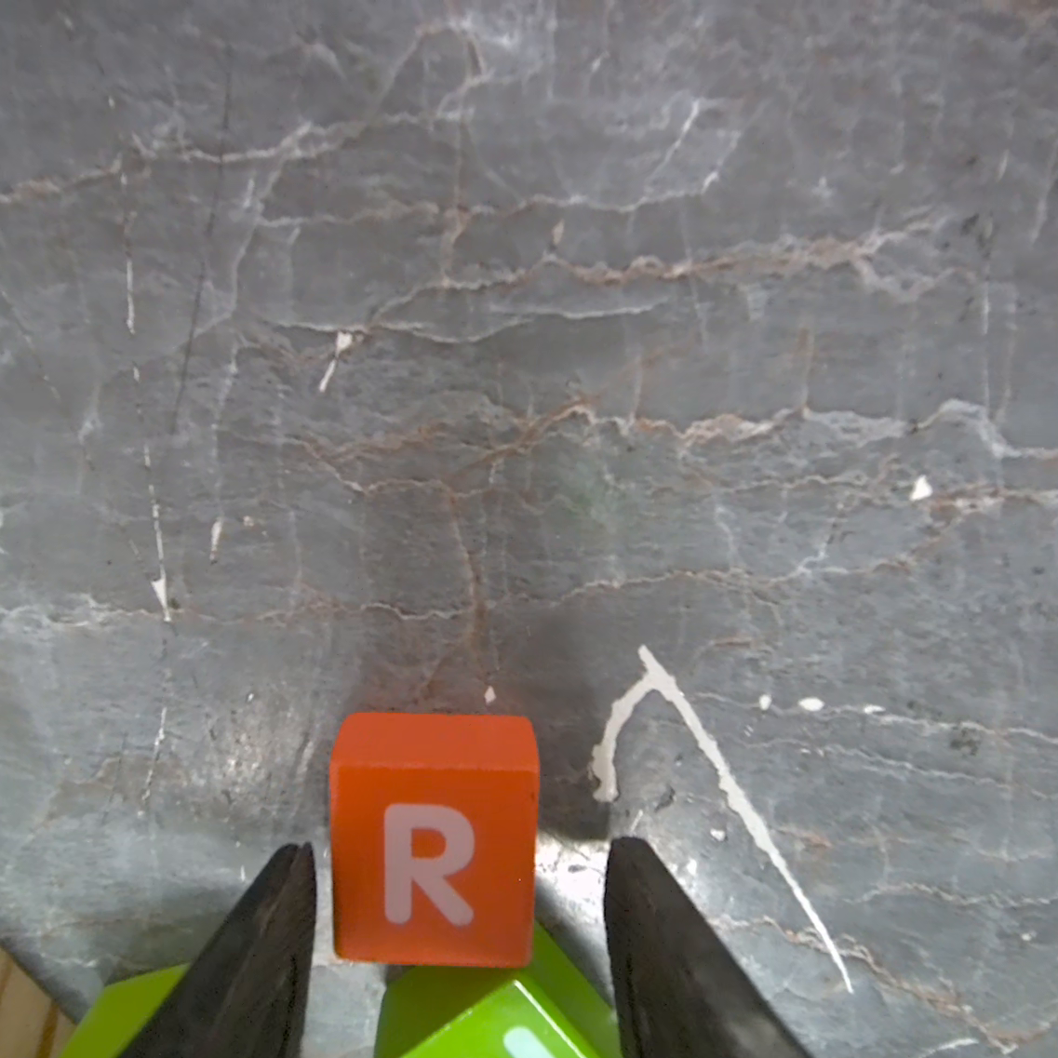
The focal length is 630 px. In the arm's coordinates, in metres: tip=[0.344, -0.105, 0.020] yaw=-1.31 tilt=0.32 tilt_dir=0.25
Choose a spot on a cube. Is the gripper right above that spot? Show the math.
Cube: at (476, 1033)
Going straight down, the gripper lands at: (462, 885)
Gap right in the picture ≈ 0.003 m
Gap up in the picture ≈ -0.017 m
Picture right, in the arm's axes = (cos(yaw), sin(yaw)) = (cos(-1.31), sin(-1.31)) = (0.258, -0.966)
Picture up, in the arm's axes = (-sin(yaw), cos(yaw)) = (0.966, 0.258)
Move = gap right * picture right + gap up * picture up = 0.003 * (0.258, -0.966) + (-0.017) * (0.966, 0.258) = (-0.016, -0.007) m
Goal = tip + move = (0.344, -0.105) + (-0.016, -0.007) = (0.328, -0.112) m
Length of the move = sqrt((-0.016)^2 + (-0.007)^2) = 0.017 m
Lined up (within 0.02 m)? 0.017 < 0.02, so yes
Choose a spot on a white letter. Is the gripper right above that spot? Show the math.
White letter: at (408, 816)
Going straight down, the gripper lands at: (462, 885)
Gap right in the picture ≈ -0.007 m
Gap up in the picture ≈ 0.015 m
Picture right, in the arm's axes = (cos(yaw), sin(yaw)) = (cos(-1.31), sin(-1.31)) = (0.258, -0.966)
Picture up, in the arm's axes = (-sin(yaw), cos(yaw)) = (0.966, 0.258)
Move = gap right * picture right + gap up * picture up = -0.007 * (0.258, -0.966) + 0.015 * (0.966, 0.258) = (0.013, 0.011) m
Goal = tip + move = (0.344, -0.105) + (0.013, 0.011) = (0.357, -0.094) m
Length of the move = sqrt(0.013^2 + 0.011^2) = 0.017 m
Lined up (within 0.02 m)? 0.017 < 0.02, so yes
